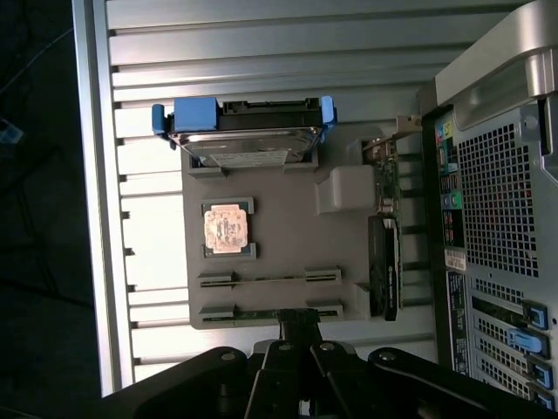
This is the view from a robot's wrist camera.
Pick the farther one: the spot at [441, 380] or the spot at [125, 357].
(1) the spot at [441, 380]
(2) the spot at [125, 357]
(2)
How far away from the viewer does the spot at [84, 50] sit?
(1) 25.1 centimeters
(2) 36.8 centimeters
(2)
Assess if the spot at [61, 329] is at a larger distance from the camera than the spot at [110, 278].
(1) Yes
(2) No
(1)
